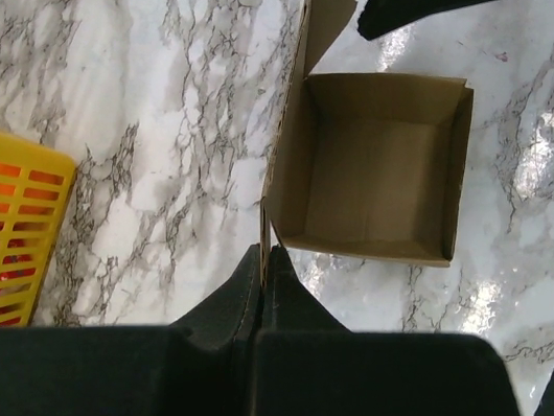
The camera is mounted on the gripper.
Prompt: Of the two, pixel (24, 255) and pixel (540, 87), which is closest to the camera?
Response: pixel (540, 87)

Prompt: Which is closer to where the photo was taken from, pixel (197, 8) or the empty box @ (383, 166)?
Response: empty box @ (383, 166)

Prompt: Which of pixel (401, 115) and pixel (207, 408) is at the front, depth-wise?
Response: pixel (207, 408)

